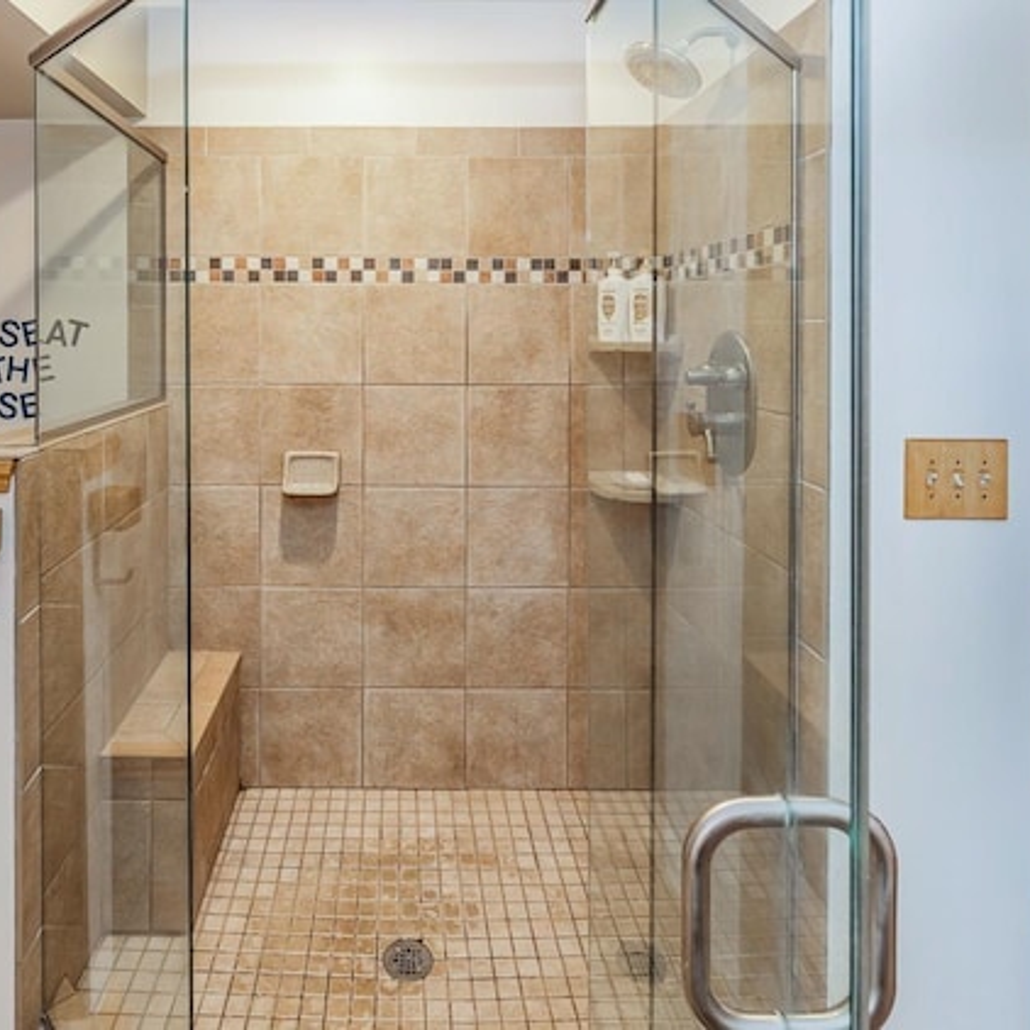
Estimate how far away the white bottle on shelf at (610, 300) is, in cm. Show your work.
Opposite edges: (613, 257), (612, 345)
Actual span ≈ 20.6 cm
Span in pixels = √((613 - 612)² + (345 - 257)²) = 88 px
Focal length ≈ 1020 px
Distance from the camera = focal length × actual span / span in pixels = 1020 × 20.6 / 88 = 238.8 cm
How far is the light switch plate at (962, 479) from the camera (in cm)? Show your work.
Opposite edges: (903, 479), (1009, 479)
Actual span ≈ 14.8 cm
Span in pixels = 1009 - 903 = 106 px
Distance from the camera = focal length × actual span / span in pixels = 1020 × 14.8 / 106 = 142.4 cm
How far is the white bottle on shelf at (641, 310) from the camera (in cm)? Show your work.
Opposite edges: (641, 265), (641, 345)
Actual span ≈ 16.1 cm
Span in pixels = 345 - 265 = 80 px
Distance from the camera = focal length × actual span / span in pixels = 1020 × 16.1 / 80 = 205.3 cm
